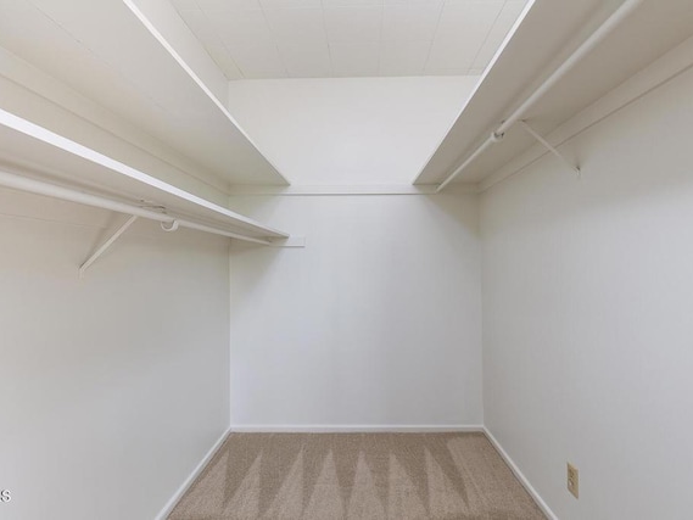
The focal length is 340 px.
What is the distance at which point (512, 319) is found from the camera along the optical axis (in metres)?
2.07

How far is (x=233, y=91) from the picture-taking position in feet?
8.75

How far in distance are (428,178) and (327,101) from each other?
1019 millimetres

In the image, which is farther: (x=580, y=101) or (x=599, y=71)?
(x=580, y=101)

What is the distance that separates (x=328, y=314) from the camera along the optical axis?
8.59 feet

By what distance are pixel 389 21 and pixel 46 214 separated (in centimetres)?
201

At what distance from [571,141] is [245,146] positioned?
1.57m

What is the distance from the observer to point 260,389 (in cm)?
261

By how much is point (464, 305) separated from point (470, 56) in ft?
5.90

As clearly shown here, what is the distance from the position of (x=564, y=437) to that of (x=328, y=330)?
159 cm

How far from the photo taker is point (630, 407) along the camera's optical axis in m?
1.15

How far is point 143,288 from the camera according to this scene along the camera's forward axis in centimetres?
154

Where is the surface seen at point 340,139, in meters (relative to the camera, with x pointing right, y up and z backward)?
(-0.05, 0.95, -2.64)

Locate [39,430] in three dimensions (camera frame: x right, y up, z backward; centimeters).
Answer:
(-96, -53, -105)

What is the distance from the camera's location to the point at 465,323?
102 inches

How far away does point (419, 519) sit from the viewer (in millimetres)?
1709

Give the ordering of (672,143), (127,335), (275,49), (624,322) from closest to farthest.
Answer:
(672,143)
(624,322)
(127,335)
(275,49)

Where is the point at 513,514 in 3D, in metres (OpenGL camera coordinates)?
(0.86, -1.31, -1.73)

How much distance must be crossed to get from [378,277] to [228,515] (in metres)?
1.71

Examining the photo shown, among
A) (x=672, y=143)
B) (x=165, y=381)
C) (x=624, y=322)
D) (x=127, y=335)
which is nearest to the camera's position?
(x=672, y=143)

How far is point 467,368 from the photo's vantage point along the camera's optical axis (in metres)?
2.58

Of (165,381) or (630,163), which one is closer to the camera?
(630,163)
